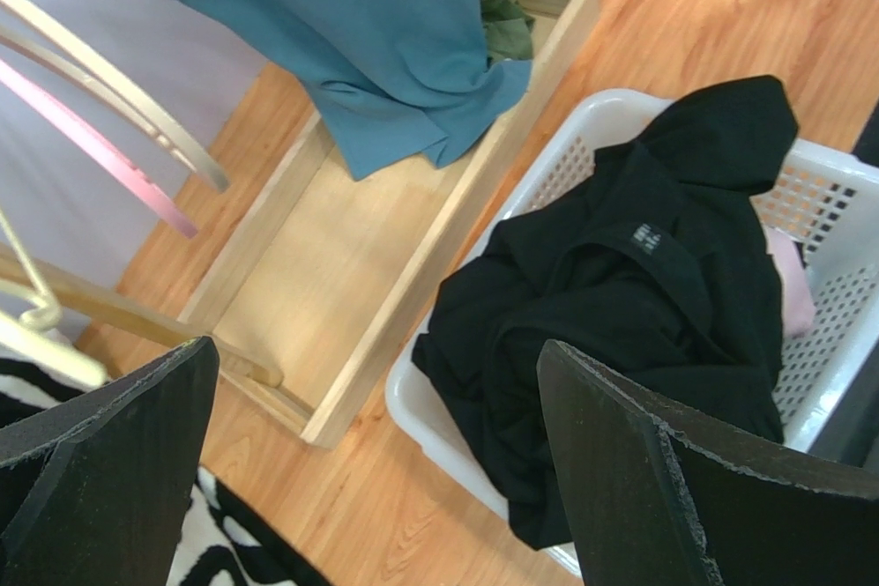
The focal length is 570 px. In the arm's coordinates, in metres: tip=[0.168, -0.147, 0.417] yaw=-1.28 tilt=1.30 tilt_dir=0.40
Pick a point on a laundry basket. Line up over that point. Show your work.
Laundry basket: pixel (860, 213)
Going straight down, the gripper lands at: (562, 477)
Gap right in the picture ≈ 0.240 m
Gap up in the picture ≈ 0.171 m
Picture right, in the arm's axes = (cos(yaw), sin(yaw)) = (cos(-1.28), sin(-1.28)) = (0.287, -0.958)
Picture up, in the arm's axes = (-sin(yaw), cos(yaw)) = (0.958, 0.287)
Move = gap right × picture right + gap up × picture up = 0.240 × (0.287, -0.958) + 0.171 × (0.958, 0.287) = (0.233, -0.181) m
Goal = tip + move = (0.168, -0.147) + (0.233, -0.181) = (0.401, -0.328) m
Distance to move = √(0.233² + (-0.181)²) = 0.295 m
Lined up to begin with (within 0.02 m)? 0.295 ≥ 0.02, so no
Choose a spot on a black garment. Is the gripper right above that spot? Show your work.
Black garment: pixel (629, 272)
Going straight down, the gripper lands at: (562, 477)
Gap right in the picture ≈ 0.074 m
Gap up in the picture ≈ 0.112 m
Picture right, in the arm's axes = (cos(yaw), sin(yaw)) = (cos(-1.28), sin(-1.28)) = (0.287, -0.958)
Picture up, in the arm's axes = (-sin(yaw), cos(yaw)) = (0.958, 0.287)
Move = gap right × picture right + gap up × picture up = 0.074 × (0.287, -0.958) + 0.112 × (0.958, 0.287) = (0.129, -0.039) m
Goal = tip + move = (0.168, -0.147) + (0.129, -0.039) = (0.297, -0.186) m
Distance to move = √(0.129² + (-0.039)²) = 0.135 m
Lined up (within 0.02 m)? 0.135 ≥ 0.02, so no
